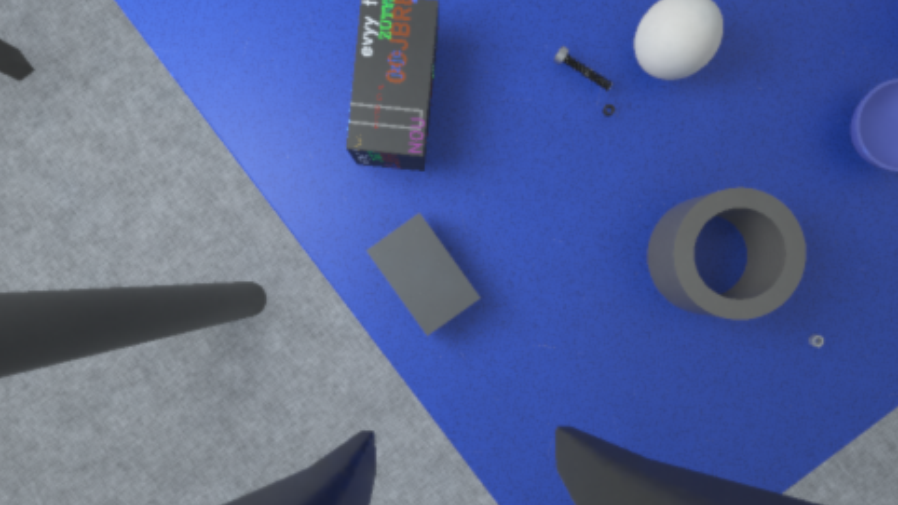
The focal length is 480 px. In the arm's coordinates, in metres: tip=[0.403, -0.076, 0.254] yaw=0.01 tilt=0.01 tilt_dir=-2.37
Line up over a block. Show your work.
Block: pixel (423, 274)
Going straight down, the gripper lands at: (442, 329)
Gap right in the picture ≈ -0.014 m
Gap up in the picture ≈ 0.051 m
Picture right, in the arm's axes = (cos(yaw), sin(yaw)) = (cos(0.01), sin(0.01)) = (1.000, 0.010)
Picture up, in the arm's axes = (-sin(yaw), cos(yaw)) = (-0.010, 1.000)
Move = gap right × picture right + gap up × picture up = -0.014 × (1.000, 0.010) + 0.051 × (-0.010, 1.000) = (-0.015, 0.051) m
New position = tip + move = (0.403, -0.076) + (-0.015, 0.051) = (0.388, -0.025) m
Length of the move = √((-0.015)² + 0.051²) = 0.053 m
Lined up before moving (within 0.02 m)? 0.053 ≥ 0.02, so no
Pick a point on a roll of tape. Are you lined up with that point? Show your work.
Roll of tape: pixel (762, 243)
Going straight down, the gripper lands at: (442, 329)
Gap right in the picture ≈ 0.283 m
Gap up in the picture ≈ 0.071 m
Picture right, in the arm's axes = (cos(yaw), sin(yaw)) = (cos(0.01), sin(0.01)) = (1.000, 0.010)
Picture up, in the arm's axes = (-sin(yaw), cos(yaw)) = (-0.010, 1.000)
Move = gap right × picture right + gap up × picture up = 0.283 × (1.000, 0.010) + 0.071 × (-0.010, 1.000) = (0.282, 0.074) m
New position = tip + move = (0.403, -0.076) + (0.282, 0.074) = (0.685, -0.002) m
Length of the move = √(0.282² + 0.074²) = 0.292 m
Lined up (within 0.02 m)? 0.292 ≥ 0.02, so no
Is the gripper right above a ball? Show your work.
Ball: pixel (679, 36)
Going straight down, the gripper lands at: (442, 329)
Gap right in the picture ≈ 0.192 m
Gap up in the picture ≈ 0.235 m
Picture right, in the arm's axes = (cos(yaw), sin(yaw)) = (cos(0.01), sin(0.01)) = (1.000, 0.010)
Picture up, in the arm's axes = (-sin(yaw), cos(yaw)) = (-0.010, 1.000)
Move = gap right × picture right + gap up × picture up = 0.192 × (1.000, 0.010) + 0.235 × (-0.010, 1.000) = (0.190, 0.237) m
New position = tip + move = (0.403, -0.076) + (0.190, 0.237) = (0.593, 0.161) m
Length of the move = √(0.190² + 0.237²) = 0.304 m
Lined up (within 0.02 m)? 0.304 ≥ 0.02, so no
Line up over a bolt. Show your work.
Bolt: pixel (582, 68)
Going straight down, the gripper lands at: (442, 329)
Gap right in the picture ≈ 0.131 m
Gap up in the picture ≈ 0.233 m
Picture right, in the arm's axes = (cos(yaw), sin(yaw)) = (cos(0.01), sin(0.01)) = (1.000, 0.010)
Picture up, in the arm's axes = (-sin(yaw), cos(yaw)) = (-0.010, 1.000)
Move = gap right × picture right + gap up × picture up = 0.131 × (1.000, 0.010) + 0.233 × (-0.010, 1.000) = (0.129, 0.234) m
New position = tip + move = (0.403, -0.076) + (0.129, 0.234) = (0.532, 0.158) m
Length of the move = √(0.129² + 0.234²) = 0.267 m
Lined up before moving (within 0.02 m)? 0.267 ≥ 0.02, so no
